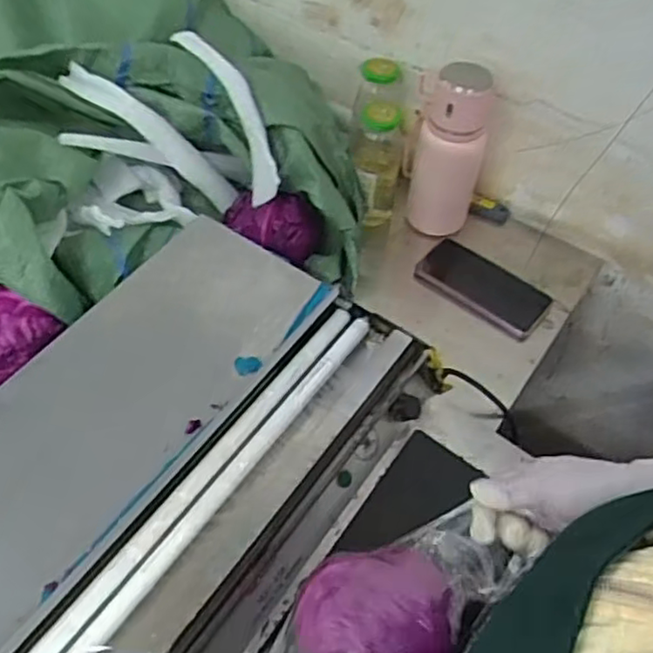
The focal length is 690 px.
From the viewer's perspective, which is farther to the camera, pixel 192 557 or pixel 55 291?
pixel 55 291

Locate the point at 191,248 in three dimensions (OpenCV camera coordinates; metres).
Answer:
(-0.127, -0.074, 0.640)

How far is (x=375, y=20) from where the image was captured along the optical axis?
0.786m

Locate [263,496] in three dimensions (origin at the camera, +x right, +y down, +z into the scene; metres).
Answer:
(-0.048, 0.129, 0.522)

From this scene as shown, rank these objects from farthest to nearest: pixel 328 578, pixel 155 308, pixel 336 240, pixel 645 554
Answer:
pixel 336 240 > pixel 155 308 > pixel 328 578 > pixel 645 554

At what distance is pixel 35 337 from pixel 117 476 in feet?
0.575

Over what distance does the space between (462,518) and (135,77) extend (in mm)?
569

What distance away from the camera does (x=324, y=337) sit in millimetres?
617

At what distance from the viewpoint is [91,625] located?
1.513 feet

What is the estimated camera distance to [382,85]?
0.813 metres

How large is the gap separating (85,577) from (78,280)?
0.343 metres

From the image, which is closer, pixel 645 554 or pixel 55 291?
pixel 645 554

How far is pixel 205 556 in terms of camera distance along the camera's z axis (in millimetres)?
496

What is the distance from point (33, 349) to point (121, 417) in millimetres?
144

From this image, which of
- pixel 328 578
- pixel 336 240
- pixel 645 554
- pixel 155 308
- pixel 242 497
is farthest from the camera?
pixel 336 240

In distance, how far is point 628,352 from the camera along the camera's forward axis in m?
0.960

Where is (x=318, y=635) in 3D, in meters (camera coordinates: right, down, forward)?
(-0.005, 0.193, 0.430)

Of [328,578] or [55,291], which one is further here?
[55,291]

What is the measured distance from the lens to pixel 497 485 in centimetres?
49.8

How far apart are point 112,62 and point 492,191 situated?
1.595ft

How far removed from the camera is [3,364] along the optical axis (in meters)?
0.654

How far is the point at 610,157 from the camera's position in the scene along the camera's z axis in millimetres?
790

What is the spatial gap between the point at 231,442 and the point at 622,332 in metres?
0.628
